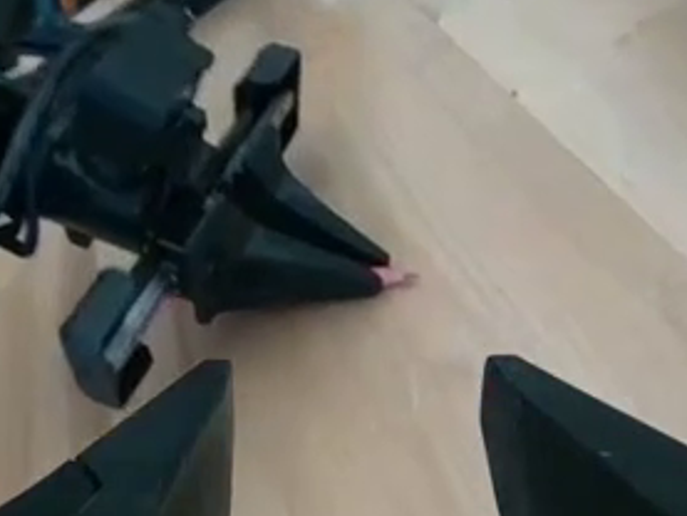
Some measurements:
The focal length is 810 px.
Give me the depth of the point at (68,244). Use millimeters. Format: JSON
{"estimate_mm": 486}

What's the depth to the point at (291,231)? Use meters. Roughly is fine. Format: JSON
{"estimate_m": 0.34}

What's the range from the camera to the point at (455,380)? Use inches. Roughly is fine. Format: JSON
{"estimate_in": 11}

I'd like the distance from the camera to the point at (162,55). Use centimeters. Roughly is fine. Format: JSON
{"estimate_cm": 31}

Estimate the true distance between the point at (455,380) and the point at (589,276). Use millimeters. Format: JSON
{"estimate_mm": 60}

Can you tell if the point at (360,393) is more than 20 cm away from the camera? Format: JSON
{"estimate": true}

